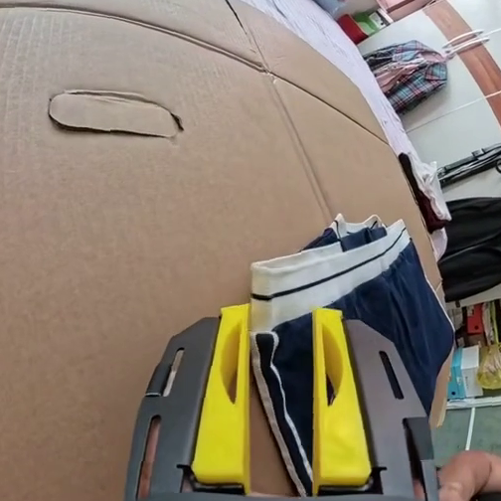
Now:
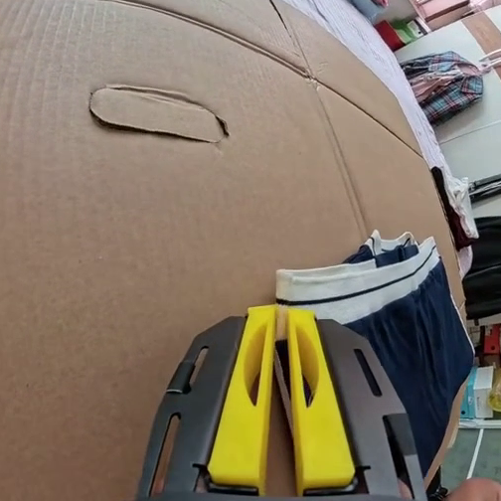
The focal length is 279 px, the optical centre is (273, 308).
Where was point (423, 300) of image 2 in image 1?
[395, 280]
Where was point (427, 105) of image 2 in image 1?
[393, 95]
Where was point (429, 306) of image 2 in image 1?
[402, 285]
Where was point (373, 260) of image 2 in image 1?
[338, 243]
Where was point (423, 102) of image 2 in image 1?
[389, 92]
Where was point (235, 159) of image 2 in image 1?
[190, 152]
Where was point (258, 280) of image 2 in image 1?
[219, 263]
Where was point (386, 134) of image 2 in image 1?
[348, 123]
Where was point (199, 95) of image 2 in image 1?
[154, 95]
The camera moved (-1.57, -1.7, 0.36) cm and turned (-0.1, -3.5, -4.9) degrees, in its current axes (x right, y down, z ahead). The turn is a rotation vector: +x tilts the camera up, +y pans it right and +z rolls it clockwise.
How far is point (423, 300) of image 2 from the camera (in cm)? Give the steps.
In image 1: (395, 280)
Lens distortion: too large to triangulate
Estimated depth: about 44.6 cm
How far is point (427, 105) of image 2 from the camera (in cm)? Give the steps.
In image 1: (393, 95)
Lens distortion: too large to triangulate
Estimated depth: about 173.9 cm
